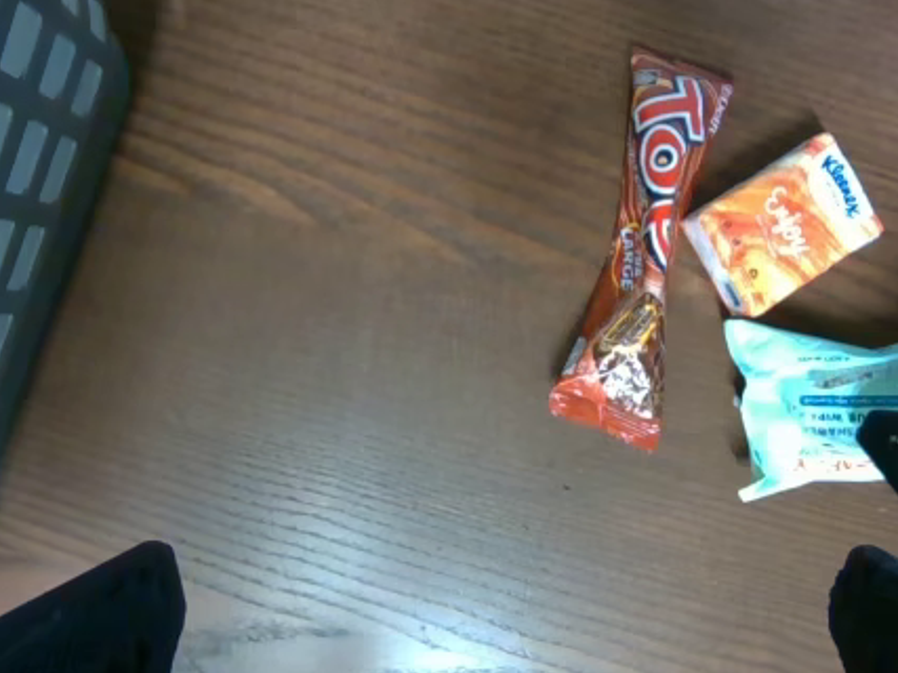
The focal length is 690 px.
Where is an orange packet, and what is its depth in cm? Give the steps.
Position in the image: (772, 234)
Endpoints: (709, 275), (856, 181)
Span in the image = √((856 - 709)² + (275 - 181)²) = 174 px
Real span ≈ 7.5 cm
Depth = focal length × real span / span in the image = 690 × 7.5 / 174 = 29.7 cm
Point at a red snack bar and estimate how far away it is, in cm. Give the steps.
Position in the image: (608, 390)
Endpoints: (601, 427), (688, 65)
Span in the image = √((688 - 601)² + (427 - 65)²) = 372 px
Real span ≈ 16.8 cm
Depth = focal length × real span / span in the image = 690 × 16.8 / 372 = 31.2 cm
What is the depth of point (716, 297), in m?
0.327
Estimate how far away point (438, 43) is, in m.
0.319
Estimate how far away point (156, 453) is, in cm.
31.7
